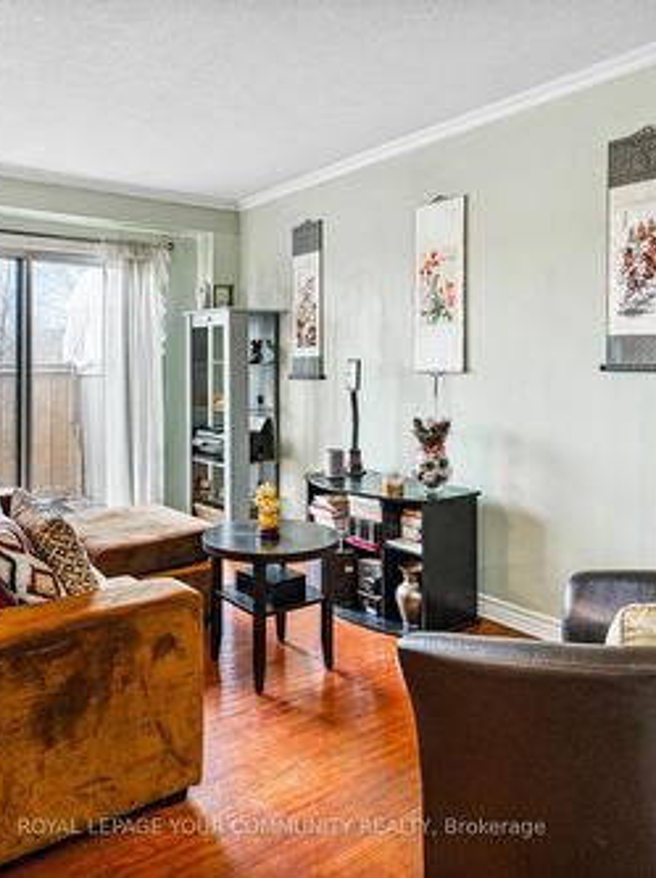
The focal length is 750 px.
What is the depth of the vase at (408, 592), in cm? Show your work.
Edge pixels: (409, 563), (408, 630)
True span ≈ 31.7 cm
Apparent span = √((409 - 408)² + (630 - 563)²) = 67 px
Depth = focal length · true span / apparent span = 750 · 31.7 / 67 = 354.9 cm
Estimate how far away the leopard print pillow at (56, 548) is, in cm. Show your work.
Edge pixels: (21, 489), (88, 591)
True span ≈ 36.2 cm
Apparent span = √((88 - 21)² + (591 - 489)²) = 122 px
Depth = focal length · true span / apparent span = 750 · 36.2 / 122 = 222.5 cm
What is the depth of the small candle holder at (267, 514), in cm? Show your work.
Edge pixels: (266, 482), (270, 539)
True span ≈ 24.6 cm
Apparent span = √((270 - 266)² + (539 - 482)²) = 57 px
Depth = focal length · true span / apparent span = 750 · 24.6 / 57 = 323.7 cm
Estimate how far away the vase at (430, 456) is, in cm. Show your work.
Edge pixels: (432, 418), (431, 488)
True span ≈ 34.9 cm
Apparent span = √((432 - 431)² + (488 - 418)²) = 70 px
Depth = focal length · true span / apparent span = 750 · 34.9 / 70 = 373.9 cm
